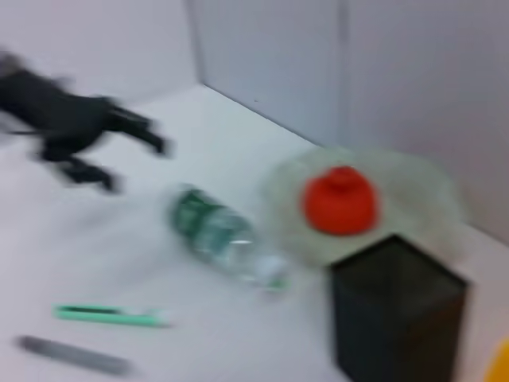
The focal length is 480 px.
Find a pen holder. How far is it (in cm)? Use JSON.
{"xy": [398, 302], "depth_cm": 32.8}
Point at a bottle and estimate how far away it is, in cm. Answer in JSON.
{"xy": [216, 234], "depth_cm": 49.4}
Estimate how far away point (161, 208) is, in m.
0.629
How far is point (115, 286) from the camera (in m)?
0.513
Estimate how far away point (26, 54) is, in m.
0.783
